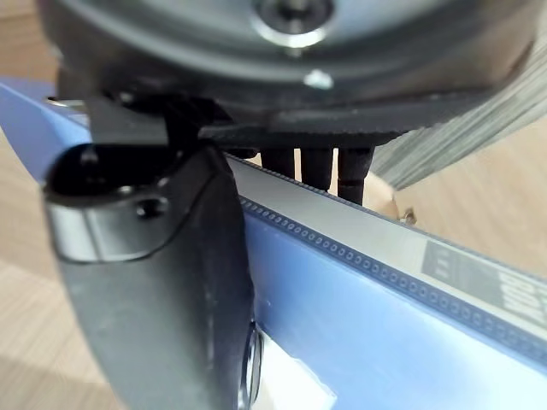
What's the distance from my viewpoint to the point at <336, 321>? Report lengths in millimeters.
About 69 millimetres
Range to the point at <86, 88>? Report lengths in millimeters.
About 51 millimetres
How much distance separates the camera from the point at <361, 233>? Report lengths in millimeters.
About 69 millimetres
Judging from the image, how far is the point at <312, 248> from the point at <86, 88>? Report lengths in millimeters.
About 59 millimetres
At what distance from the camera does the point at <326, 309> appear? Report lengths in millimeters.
About 69 millimetres
